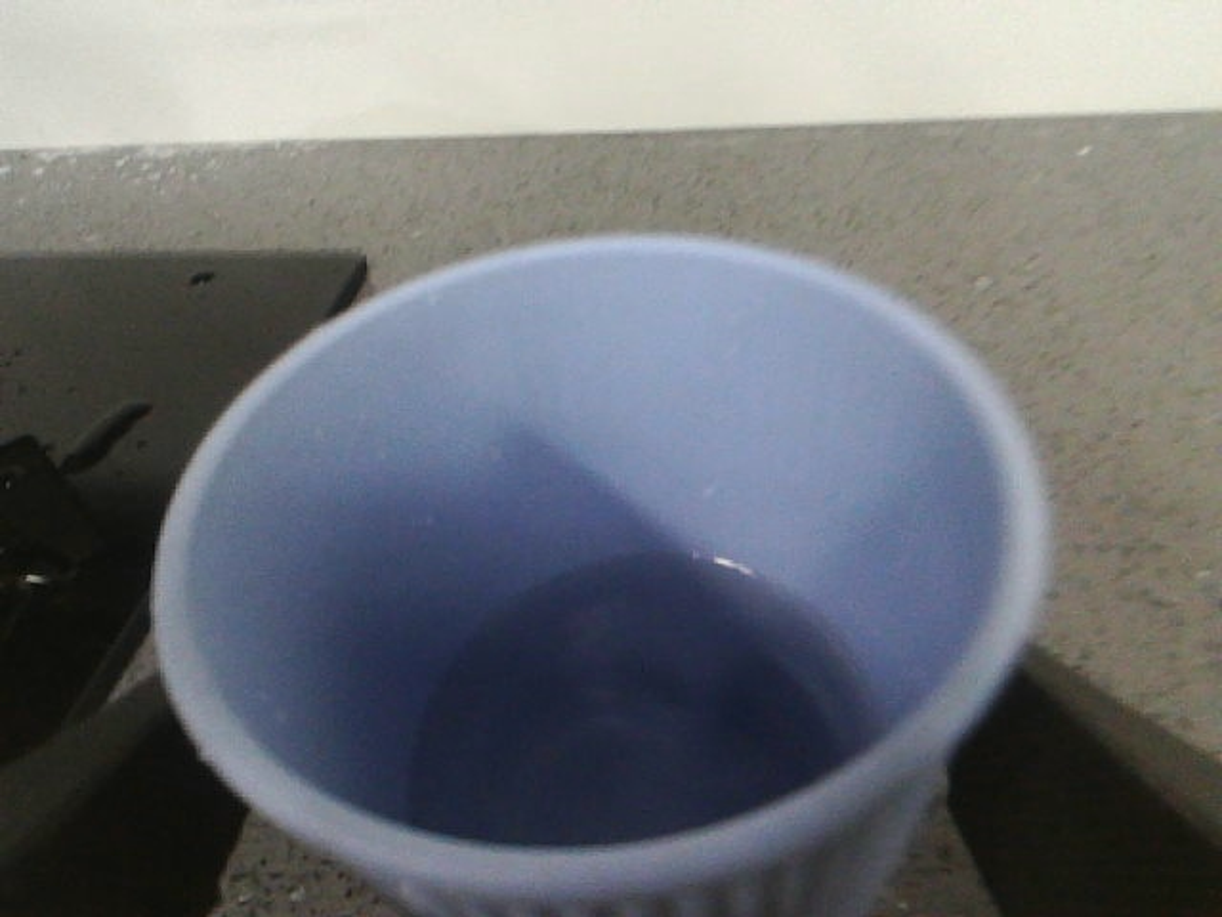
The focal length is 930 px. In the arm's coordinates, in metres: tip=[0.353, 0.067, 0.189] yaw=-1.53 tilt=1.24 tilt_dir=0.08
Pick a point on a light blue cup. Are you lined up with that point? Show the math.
Light blue cup: pixel (527, 415)
Going straight down, the gripper lands at: (646, 786)
Offset right in the picture ≈ -0.010 m
Offset up in the picture ≈ 0.031 m
Picture right, in the arm's axes = (cos(yaw), sin(yaw)) = (cos(-1.53), sin(-1.53)) = (0.041, -0.999)
Picture up, in the arm's axes = (-sin(yaw), cos(yaw)) = (0.999, 0.041)
Move = offset right × picture right + offset up × picture up = -0.010 × (0.041, -0.999) + 0.031 × (0.999, 0.041) = (0.031, 0.011) m
New position = tip + move = (0.353, 0.067) + (0.031, 0.011) = (0.384, 0.078) m
Distance to move = √(0.031² + 0.011²) = 0.033 m
Lined up (within 0.02 m)? 0.033 ≥ 0.02, so no
